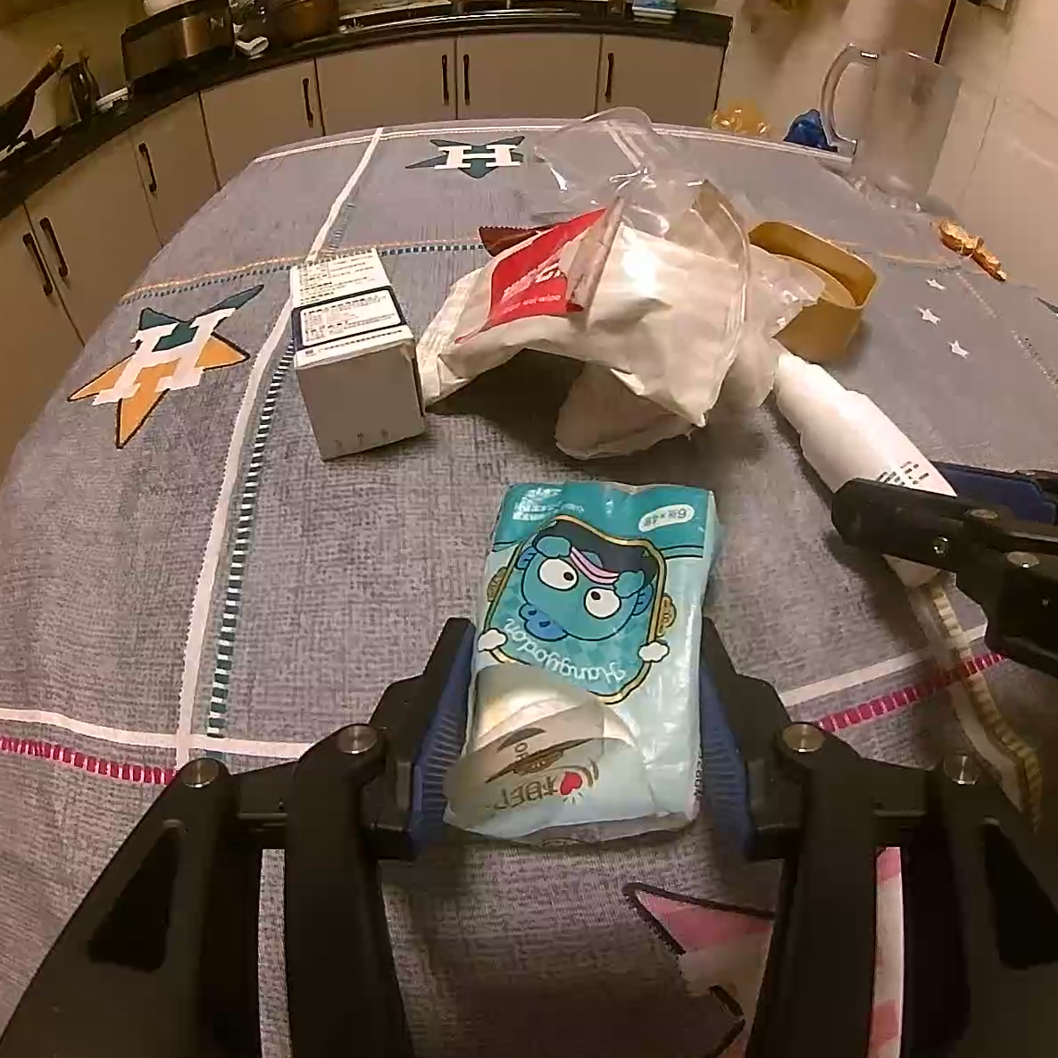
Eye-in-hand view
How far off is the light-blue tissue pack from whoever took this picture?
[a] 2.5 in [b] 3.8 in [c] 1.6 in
b

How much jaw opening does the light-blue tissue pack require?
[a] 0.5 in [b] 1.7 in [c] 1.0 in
b

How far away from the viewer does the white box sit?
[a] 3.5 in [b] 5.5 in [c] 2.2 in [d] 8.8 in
b

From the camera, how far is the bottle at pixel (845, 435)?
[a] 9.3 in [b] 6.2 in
b

